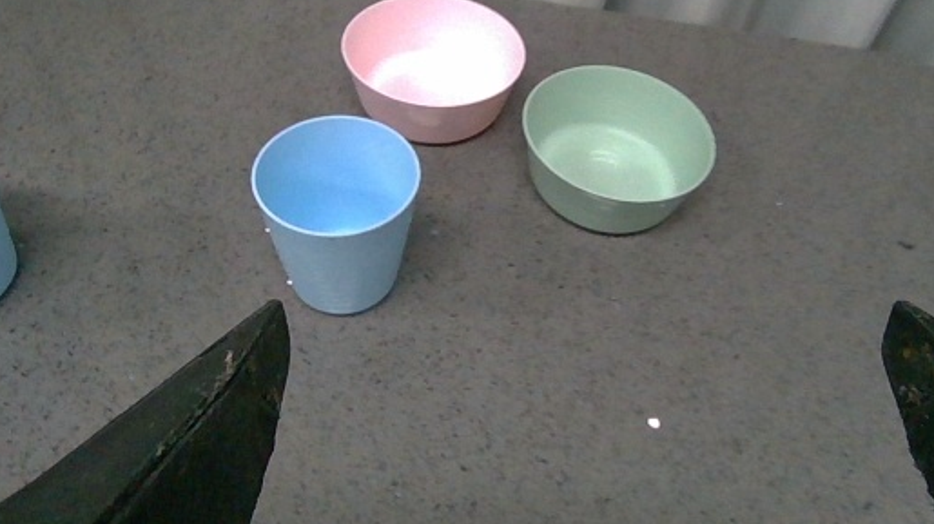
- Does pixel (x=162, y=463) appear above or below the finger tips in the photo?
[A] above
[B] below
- B
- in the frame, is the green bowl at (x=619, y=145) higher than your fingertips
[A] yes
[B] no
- A
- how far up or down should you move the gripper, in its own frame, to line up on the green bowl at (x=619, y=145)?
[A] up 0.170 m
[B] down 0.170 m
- B
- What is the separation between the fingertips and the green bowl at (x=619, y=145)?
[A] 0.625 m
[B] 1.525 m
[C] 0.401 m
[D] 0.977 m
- C
